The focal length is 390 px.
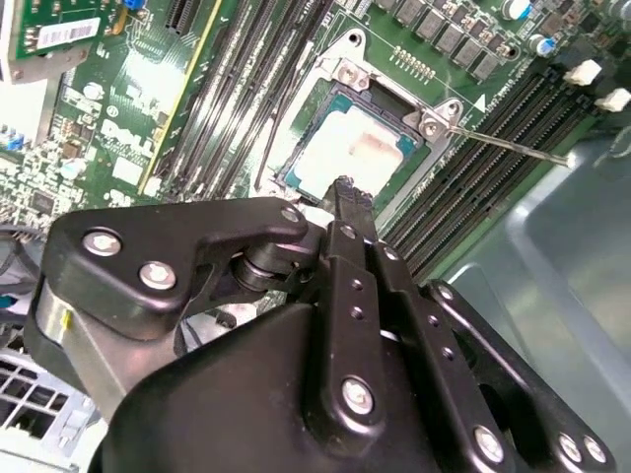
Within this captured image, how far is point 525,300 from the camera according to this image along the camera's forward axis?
179 mm

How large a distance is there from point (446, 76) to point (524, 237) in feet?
0.296

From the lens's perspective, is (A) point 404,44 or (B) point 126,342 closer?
(B) point 126,342

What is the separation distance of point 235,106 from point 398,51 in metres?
0.078

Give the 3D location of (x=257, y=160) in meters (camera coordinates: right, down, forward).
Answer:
(-0.028, -0.038, 0.199)

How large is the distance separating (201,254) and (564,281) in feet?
0.510

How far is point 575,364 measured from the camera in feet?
0.475

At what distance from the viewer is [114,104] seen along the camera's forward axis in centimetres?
18.7

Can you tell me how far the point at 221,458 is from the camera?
5.1 cm

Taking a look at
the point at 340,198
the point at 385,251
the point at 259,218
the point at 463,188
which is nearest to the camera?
the point at 259,218

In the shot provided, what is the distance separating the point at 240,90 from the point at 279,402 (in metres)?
0.152

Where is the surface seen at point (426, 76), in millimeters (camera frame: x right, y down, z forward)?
(51, -71, 176)

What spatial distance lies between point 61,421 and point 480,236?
26.6 cm

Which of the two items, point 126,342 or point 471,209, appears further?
point 471,209

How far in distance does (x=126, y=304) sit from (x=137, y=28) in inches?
6.01

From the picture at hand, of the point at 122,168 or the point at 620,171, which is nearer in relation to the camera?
the point at 620,171

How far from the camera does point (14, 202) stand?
219 millimetres

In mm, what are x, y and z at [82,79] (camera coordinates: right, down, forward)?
(-108, -73, 181)

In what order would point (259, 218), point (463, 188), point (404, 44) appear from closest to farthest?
1. point (259, 218)
2. point (404, 44)
3. point (463, 188)

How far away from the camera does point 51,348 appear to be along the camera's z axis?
0.075 metres

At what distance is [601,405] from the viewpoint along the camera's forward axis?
0.130m

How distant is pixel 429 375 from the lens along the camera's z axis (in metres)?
0.077

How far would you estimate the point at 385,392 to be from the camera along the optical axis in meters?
0.065
